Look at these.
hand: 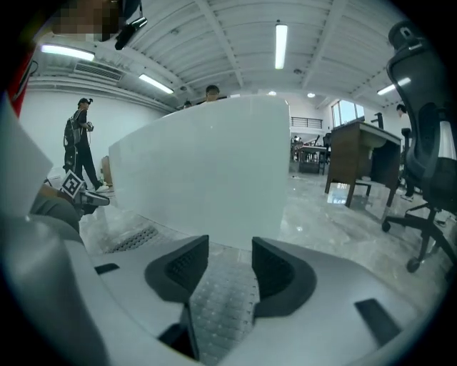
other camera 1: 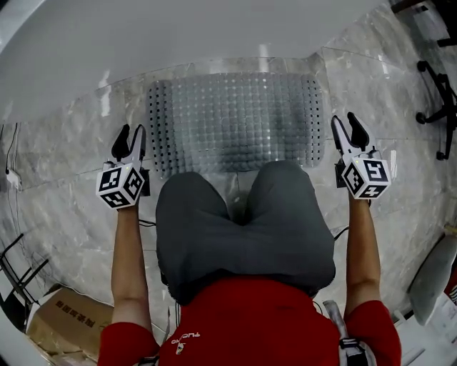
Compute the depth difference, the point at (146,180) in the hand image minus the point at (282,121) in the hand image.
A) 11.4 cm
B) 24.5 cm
B

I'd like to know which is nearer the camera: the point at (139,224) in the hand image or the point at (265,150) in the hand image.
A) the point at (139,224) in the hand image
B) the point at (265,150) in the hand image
B

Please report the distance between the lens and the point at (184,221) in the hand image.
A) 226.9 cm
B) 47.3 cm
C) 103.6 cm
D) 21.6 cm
B

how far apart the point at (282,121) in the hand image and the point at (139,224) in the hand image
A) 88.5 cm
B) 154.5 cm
A

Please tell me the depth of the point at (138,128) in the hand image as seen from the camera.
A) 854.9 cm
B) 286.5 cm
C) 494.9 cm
B

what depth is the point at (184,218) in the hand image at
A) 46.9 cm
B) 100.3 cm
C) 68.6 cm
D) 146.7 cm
A

